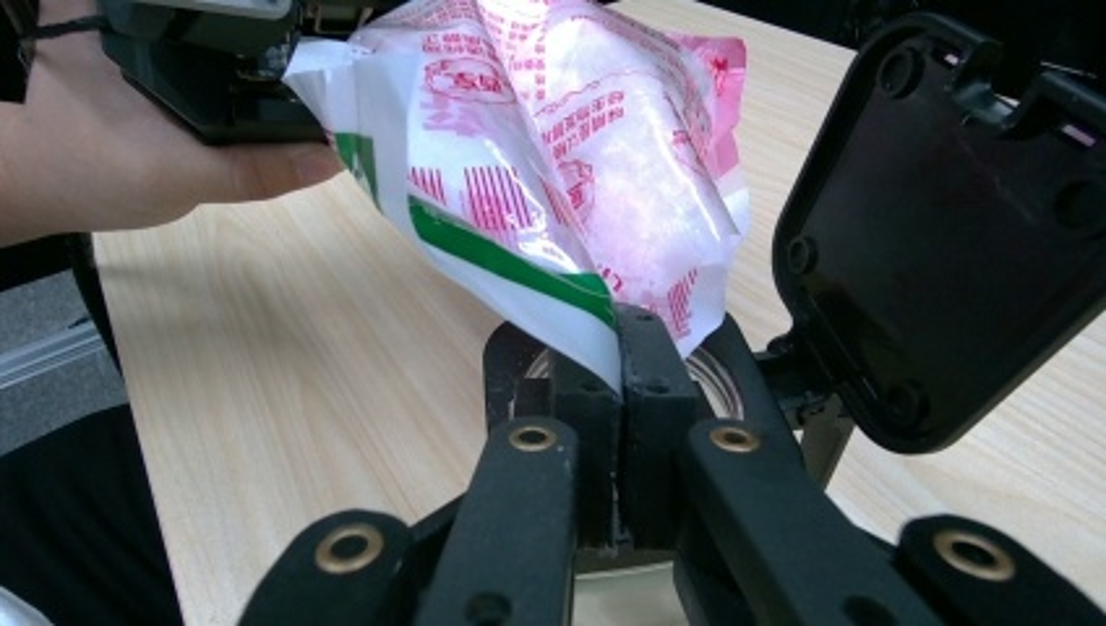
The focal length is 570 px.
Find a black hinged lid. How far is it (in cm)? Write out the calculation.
Pixel: (937, 246)
Endpoints: (859, 424), (1023, 95)
Apparent size = sqrt((1023 - 859)**2 + (424 - 95)**2) = 368 px
Real size ~ 7.0 cm
Distance = focal length * real size / apparent size = 570 * 7.0 / 368 = 10.8 cm
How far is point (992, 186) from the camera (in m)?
0.10
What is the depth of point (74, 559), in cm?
27.4
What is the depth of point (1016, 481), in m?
0.21
